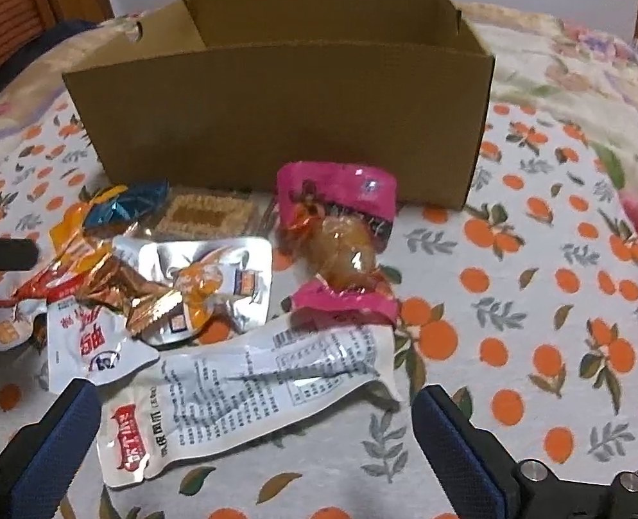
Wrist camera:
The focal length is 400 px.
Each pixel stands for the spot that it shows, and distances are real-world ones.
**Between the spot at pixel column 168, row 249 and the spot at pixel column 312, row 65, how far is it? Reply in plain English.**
It comes to 0.150 m.

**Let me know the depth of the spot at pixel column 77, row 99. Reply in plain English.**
That's 0.253 m.

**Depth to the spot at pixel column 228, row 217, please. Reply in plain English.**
It's about 0.266 m away.

